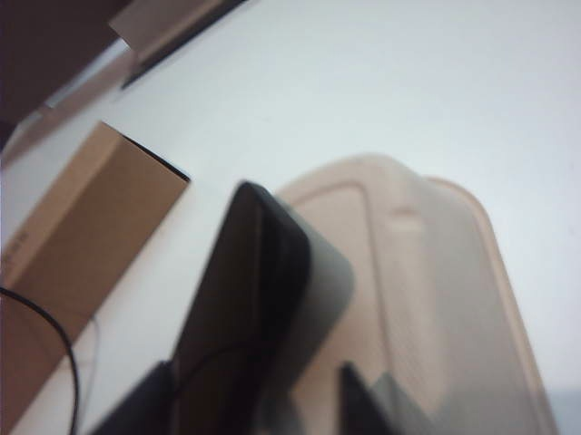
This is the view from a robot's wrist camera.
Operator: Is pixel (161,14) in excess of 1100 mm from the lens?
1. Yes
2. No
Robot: 2
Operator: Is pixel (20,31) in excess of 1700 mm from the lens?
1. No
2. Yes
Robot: 1
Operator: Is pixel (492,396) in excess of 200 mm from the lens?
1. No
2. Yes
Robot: 1
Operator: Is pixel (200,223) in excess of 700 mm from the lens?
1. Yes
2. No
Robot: 2
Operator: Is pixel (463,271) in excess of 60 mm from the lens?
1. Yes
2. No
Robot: 1
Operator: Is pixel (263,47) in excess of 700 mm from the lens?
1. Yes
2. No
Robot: 2
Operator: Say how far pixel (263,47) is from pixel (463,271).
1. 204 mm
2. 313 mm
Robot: 2
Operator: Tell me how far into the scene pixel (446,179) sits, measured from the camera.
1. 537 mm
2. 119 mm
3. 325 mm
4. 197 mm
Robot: 4
